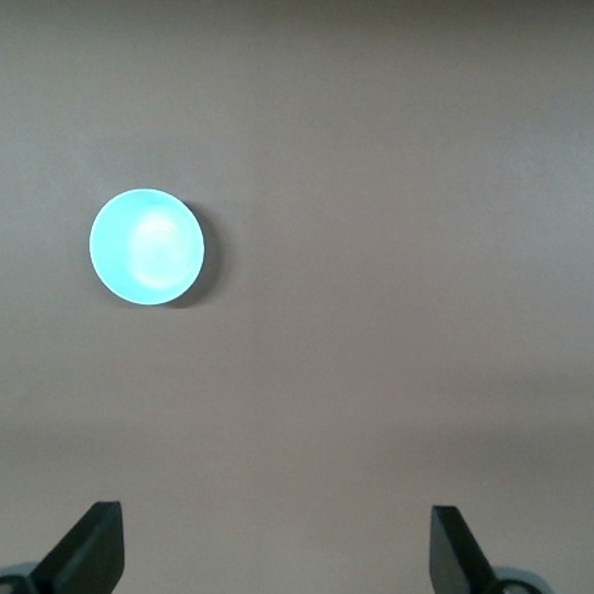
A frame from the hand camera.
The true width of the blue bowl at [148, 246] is 12.2 cm.
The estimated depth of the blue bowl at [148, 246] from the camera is 58.1 cm.
